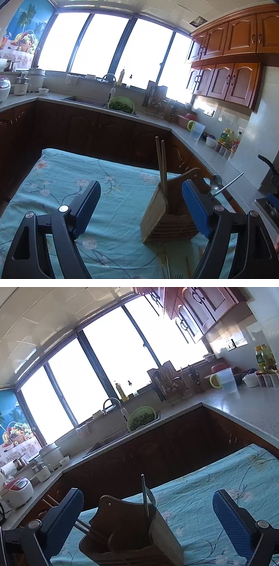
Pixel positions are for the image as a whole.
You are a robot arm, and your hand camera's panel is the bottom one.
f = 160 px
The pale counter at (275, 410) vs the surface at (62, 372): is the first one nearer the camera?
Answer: yes
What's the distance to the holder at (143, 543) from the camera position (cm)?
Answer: 19.5 cm
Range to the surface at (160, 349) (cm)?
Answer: 162.0 cm
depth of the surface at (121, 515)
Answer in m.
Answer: 0.227 m
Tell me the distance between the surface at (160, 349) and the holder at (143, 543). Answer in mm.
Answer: 1759 mm
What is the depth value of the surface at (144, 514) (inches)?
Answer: 8.5 in
